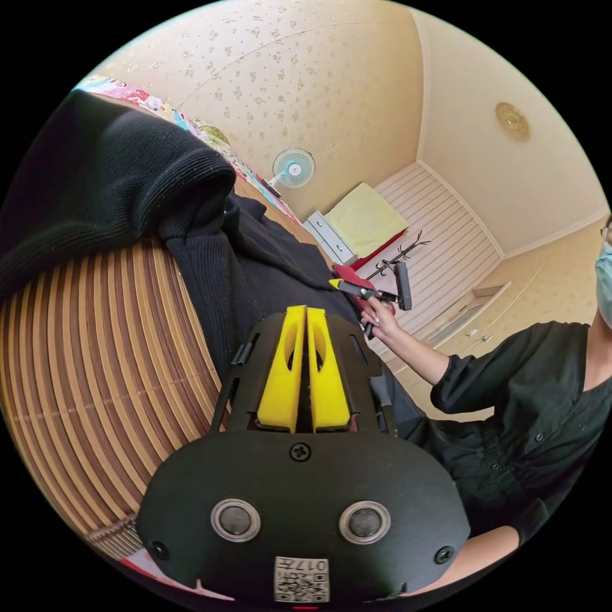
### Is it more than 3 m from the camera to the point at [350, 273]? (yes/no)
No

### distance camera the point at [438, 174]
Roughly 2.61 m

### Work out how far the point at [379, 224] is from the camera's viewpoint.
Roughly 2.86 m

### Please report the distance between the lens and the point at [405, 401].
Roughly 0.55 m

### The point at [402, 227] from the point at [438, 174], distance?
Roughly 1.93 m

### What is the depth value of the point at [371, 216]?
Roughly 2.89 m

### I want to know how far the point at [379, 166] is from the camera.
Roughly 2.65 m

